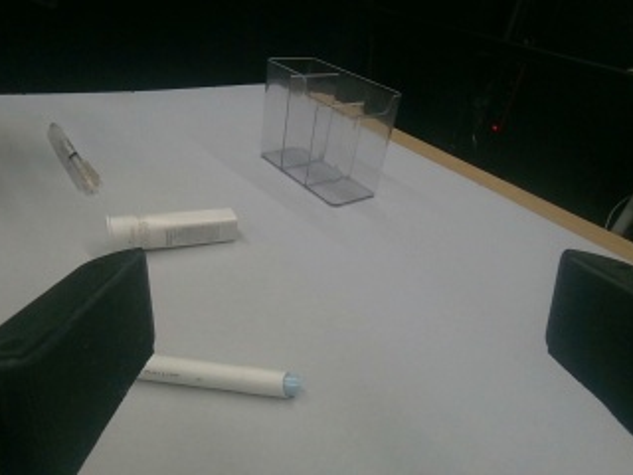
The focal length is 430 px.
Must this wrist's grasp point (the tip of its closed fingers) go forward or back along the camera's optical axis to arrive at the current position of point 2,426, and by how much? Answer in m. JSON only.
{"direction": "back", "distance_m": 0.059}

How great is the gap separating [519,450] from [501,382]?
0.04 meters

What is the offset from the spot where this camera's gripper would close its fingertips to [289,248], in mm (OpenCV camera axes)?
(-26, 2, 217)

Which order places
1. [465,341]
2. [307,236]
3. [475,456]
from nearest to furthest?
[475,456] → [465,341] → [307,236]

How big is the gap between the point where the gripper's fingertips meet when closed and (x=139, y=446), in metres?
0.14

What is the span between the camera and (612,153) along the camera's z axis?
1576mm

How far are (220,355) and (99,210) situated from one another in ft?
0.57

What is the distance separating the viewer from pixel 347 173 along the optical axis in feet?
1.30

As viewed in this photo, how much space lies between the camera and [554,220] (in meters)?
0.48

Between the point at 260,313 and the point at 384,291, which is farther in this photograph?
the point at 384,291

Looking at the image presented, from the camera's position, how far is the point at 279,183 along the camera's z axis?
0.42 m

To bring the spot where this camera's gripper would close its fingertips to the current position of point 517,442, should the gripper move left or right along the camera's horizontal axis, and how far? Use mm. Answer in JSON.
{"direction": "right", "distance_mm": 96}

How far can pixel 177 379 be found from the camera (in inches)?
8.21

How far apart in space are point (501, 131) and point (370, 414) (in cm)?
204.0

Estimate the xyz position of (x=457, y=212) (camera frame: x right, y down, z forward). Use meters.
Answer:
(0.139, -0.024, 0.429)

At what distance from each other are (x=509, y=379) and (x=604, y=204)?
1.67m

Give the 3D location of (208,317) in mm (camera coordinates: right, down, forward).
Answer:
(-64, 48, 254)

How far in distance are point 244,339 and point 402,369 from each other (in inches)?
3.62

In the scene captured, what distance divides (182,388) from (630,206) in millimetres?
1717

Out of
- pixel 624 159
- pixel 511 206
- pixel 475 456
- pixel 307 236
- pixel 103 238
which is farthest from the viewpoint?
pixel 624 159

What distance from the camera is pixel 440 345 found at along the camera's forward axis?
0.27 metres

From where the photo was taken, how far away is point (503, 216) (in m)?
0.44

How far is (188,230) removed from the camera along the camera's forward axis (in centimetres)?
30.1

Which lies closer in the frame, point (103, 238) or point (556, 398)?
point (556, 398)

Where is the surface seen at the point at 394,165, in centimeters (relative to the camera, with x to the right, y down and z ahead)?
(9.1, -8.4, 50.7)

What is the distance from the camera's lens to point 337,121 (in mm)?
366
